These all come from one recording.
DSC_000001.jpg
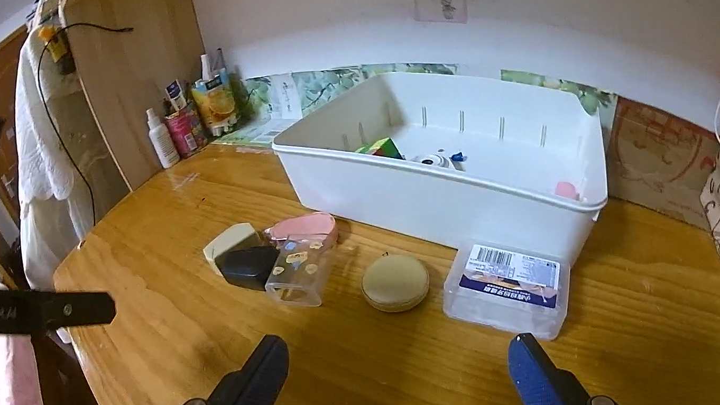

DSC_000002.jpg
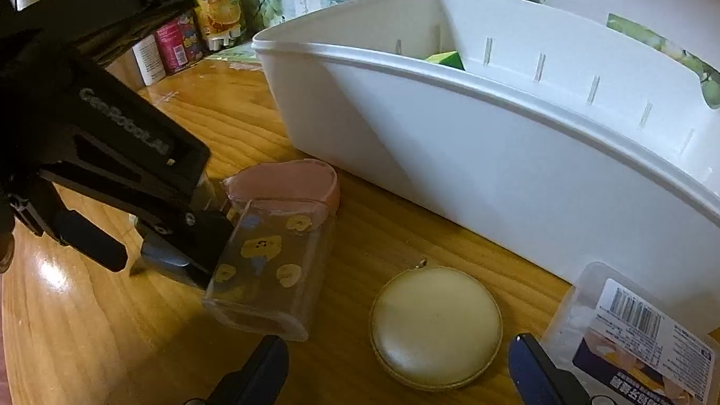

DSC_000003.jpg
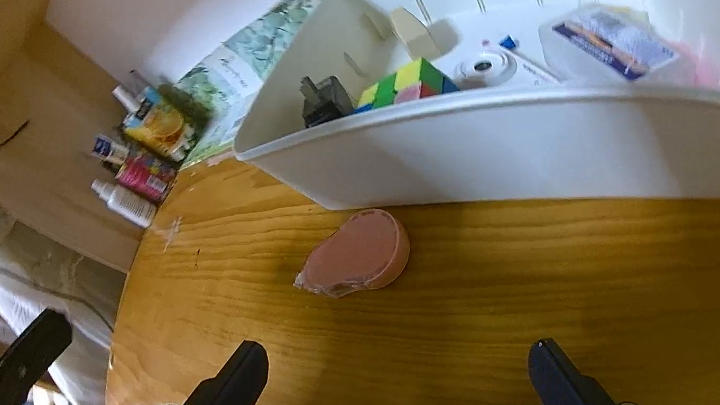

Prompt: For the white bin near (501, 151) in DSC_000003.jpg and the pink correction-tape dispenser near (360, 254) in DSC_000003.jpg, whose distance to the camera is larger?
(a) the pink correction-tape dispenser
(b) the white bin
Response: (a)

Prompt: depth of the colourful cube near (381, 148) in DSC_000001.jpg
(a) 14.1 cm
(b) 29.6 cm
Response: (b)

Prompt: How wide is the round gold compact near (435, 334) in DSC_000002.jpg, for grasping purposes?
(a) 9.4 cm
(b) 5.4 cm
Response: (b)

